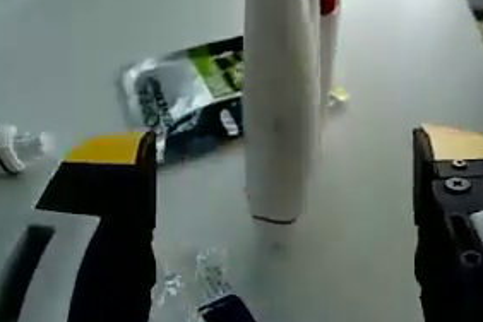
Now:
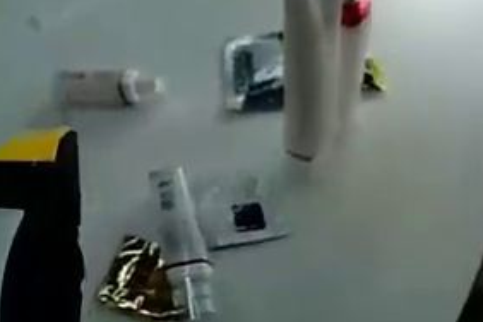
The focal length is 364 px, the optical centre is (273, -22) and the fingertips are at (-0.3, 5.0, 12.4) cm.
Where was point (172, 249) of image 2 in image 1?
out of view
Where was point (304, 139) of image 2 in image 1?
[281, 192]
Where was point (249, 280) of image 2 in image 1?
out of view
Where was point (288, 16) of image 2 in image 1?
out of view
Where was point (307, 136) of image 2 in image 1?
[287, 186]
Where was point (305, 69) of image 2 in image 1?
[281, 81]
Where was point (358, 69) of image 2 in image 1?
[330, 81]
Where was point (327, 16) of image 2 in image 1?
out of view
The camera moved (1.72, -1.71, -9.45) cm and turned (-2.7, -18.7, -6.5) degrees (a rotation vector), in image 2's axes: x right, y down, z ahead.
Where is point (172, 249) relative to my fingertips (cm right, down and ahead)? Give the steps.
In image 1: out of view, so can't triangulate
Depth by eye ≈ 17.1 cm
Right of the camera ≈ -6.2 cm
Down from the camera ≈ 16.6 cm
From the fingertips = (right, down, depth) - fingertips = (-6.2, 16.6, 17.1) - (-0.3, 5.0, 12.4) = (-5.9, 11.6, 4.7) cm
Is that point where the fingertips would close? no
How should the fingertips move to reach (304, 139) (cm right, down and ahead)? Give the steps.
In image 1: (281, 192)
Lens distortion: large, but it has little effect on this depth
Without the rotation = (281, 192) rotated by (2.7, 18.7, 6.5) degrees = (378, 186)
Shift in x = 378 - 304 = 74 px
Pixels from centre = 378 - 273 = 105 px
Depth = (focal length · move right - pixels from centre · move ahead) / shift = (364 · 1.72 - 105 · (-9.45)) / 74 = (626.08 - (-992.25)) / 74 = 1618.33 / 74 = 21.9 cm
Right of the camera ≈ 2.0 cm
Down from the camera ≈ 10.4 cm
From the fingertips = (right, down, depth) - fingertips = (2.0, 10.4, 21.9) - (-0.3, 5.0, 12.4) = (2.3, 5.4, 9.5) cm
Is that point where the fingertips would close? no
